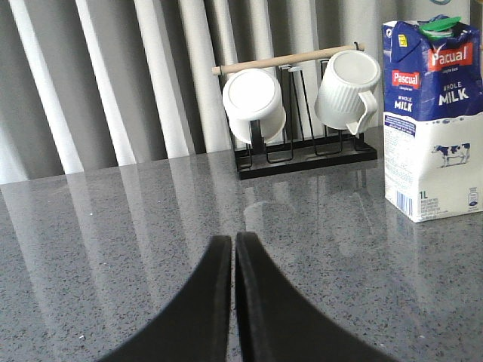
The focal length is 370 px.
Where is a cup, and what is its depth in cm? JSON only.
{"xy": [346, 103], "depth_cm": 53.6}
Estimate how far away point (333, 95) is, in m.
0.54
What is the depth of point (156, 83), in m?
0.73
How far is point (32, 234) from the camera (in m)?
0.52
